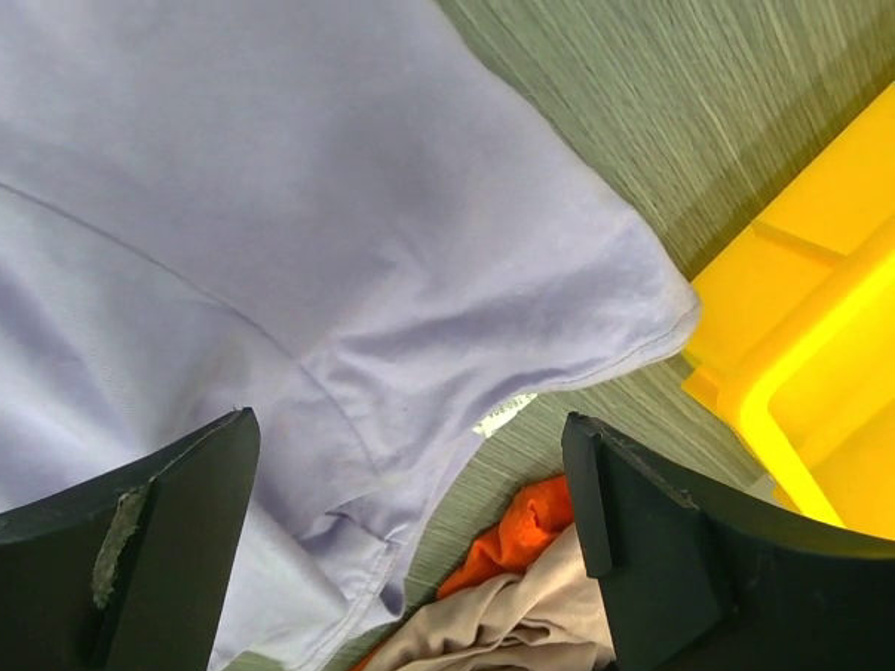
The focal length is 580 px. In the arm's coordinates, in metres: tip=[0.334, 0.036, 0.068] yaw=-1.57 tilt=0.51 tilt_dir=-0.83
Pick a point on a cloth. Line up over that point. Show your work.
Cloth: pixel (290, 211)
Where the gripper would land: (351, 333)
Gap right in the picture ~ -0.016 m
Gap up in the picture ~ 0.043 m
Picture right, in the arm's axes = (cos(yaw), sin(yaw)) = (cos(-1.57), sin(-1.57)) = (0.001, -1.000)
Picture up, in the arm's axes = (-sin(yaw), cos(yaw)) = (1.000, 0.001)
Move = gap right * picture right + gap up * picture up = -0.016 * (0.001, -1.000) + 0.043 * (1.000, 0.001) = (0.043, 0.016) m
Goal = tip + move = (0.334, 0.036) + (0.043, 0.016) = (0.377, 0.052) m
Length of the move = sqrt(0.043**2 + 0.016**2) = 0.046 m
Lined up before moving (within 0.02 m)? 0.046 >= 0.02, so no
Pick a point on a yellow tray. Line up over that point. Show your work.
Yellow tray: pixel (791, 349)
Where the gripper would land: (351, 333)
Gap right in the picture ~ 0.128 m
Gap up in the picture ~ 0.000 m
Picture right, in the arm's axes = (cos(yaw), sin(yaw)) = (cos(-1.57), sin(-1.57)) = (0.001, -1.000)
Picture up, in the arm's axes = (-sin(yaw), cos(yaw)) = (1.000, 0.001)
Move = gap right * picture right + gap up * picture up = 0.128 * (0.001, -1.000) + 0.000 * (1.000, 0.001) = (0.000, -0.128) m
Goal = tip + move = (0.334, 0.036) + (0.000, -0.128) = (0.334, -0.092) m
Length of the move = sqrt(0.000**2 + (-0.128)**2) = 0.128 m
Lined up before moving (within 0.02 m)? 0.128 >= 0.02, so no
